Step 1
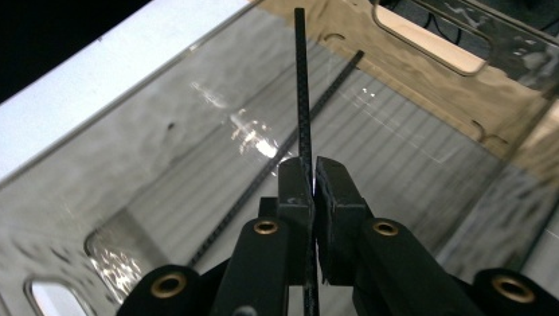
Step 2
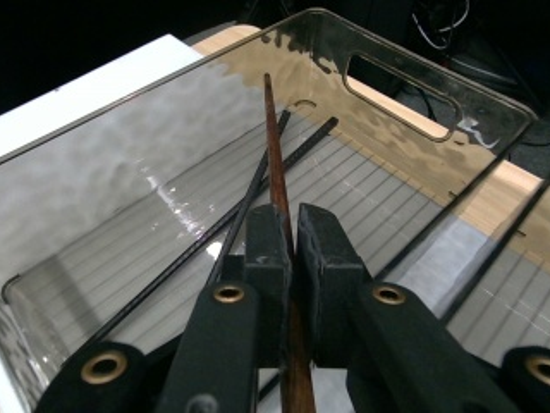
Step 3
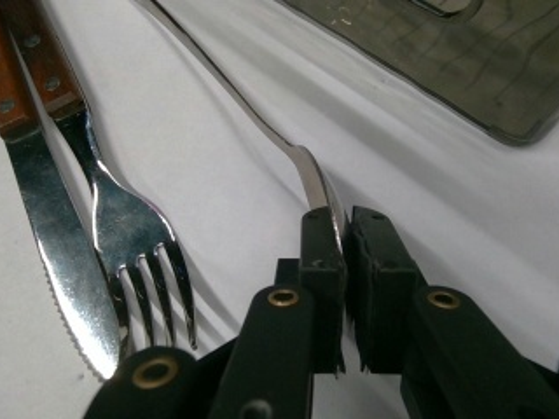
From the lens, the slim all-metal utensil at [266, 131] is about 0.133m away.
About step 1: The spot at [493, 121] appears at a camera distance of 0.197m.
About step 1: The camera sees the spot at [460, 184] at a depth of 0.193m.
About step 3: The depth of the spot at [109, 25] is 0.166m.
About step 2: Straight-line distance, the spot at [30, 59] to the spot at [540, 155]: 1.385m.
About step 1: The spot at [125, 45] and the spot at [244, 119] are 0.142m apart.
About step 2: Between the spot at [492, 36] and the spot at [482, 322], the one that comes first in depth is the spot at [482, 322].
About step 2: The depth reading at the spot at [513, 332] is 0.203m.
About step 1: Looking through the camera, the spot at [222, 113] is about 0.216m away.
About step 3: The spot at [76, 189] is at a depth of 0.134m.
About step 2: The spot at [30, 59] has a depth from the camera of 0.388m.
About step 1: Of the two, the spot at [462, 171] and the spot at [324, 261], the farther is the spot at [462, 171].
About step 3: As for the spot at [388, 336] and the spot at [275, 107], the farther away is the spot at [275, 107].
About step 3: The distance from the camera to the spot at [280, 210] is 0.119m.
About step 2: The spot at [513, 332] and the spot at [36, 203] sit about 0.261m from each other.
